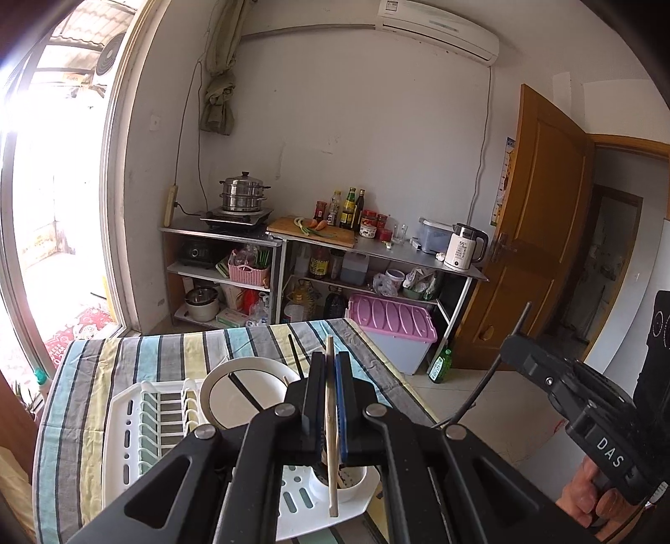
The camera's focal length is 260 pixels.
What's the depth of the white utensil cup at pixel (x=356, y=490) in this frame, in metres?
Looking through the camera, the white utensil cup at pixel (x=356, y=490) is about 0.247 m away.
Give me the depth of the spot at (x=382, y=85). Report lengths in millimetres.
The spot at (x=382, y=85) sits 1218 mm from the camera.
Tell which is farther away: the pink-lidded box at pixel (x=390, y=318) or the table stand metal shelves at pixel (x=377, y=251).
Of the pink-lidded box at pixel (x=390, y=318) and the table stand metal shelves at pixel (x=377, y=251), the camera is farther from the pink-lidded box.
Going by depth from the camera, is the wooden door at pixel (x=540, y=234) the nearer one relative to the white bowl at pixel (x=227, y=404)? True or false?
False.
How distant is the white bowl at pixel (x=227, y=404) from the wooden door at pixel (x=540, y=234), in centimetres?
Between the wooden door at pixel (x=540, y=234) and the white bowl at pixel (x=227, y=404), the distance is 174.3 cm.
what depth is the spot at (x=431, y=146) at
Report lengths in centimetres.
The camera sees the spot at (x=431, y=146) at a depth of 135.6 cm.
